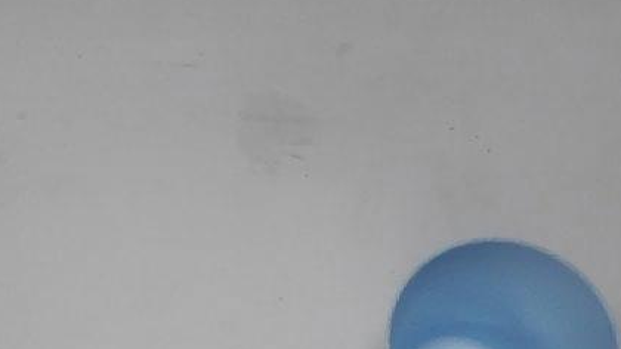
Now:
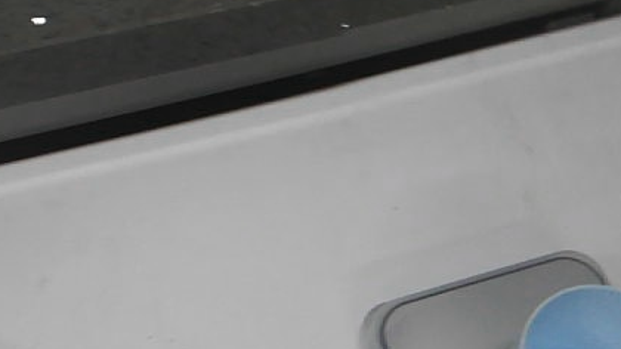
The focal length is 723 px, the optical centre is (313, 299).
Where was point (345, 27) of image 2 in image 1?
out of view
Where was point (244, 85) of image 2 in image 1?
out of view
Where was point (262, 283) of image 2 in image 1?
[592, 96]
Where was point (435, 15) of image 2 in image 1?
out of view
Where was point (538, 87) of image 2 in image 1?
out of view
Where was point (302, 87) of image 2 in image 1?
out of view
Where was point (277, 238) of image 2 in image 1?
[617, 50]
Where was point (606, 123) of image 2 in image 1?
out of view
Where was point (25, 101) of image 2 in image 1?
out of view
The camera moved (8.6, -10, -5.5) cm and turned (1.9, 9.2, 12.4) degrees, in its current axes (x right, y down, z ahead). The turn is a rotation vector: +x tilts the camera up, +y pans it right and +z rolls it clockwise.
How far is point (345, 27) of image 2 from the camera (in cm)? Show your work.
In image 1: out of view, so can't triangulate
Estimated depth ≈ 44.0 cm
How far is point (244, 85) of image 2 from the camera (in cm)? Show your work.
In image 1: out of view, so can't triangulate
Estimated depth ≈ 46.5 cm
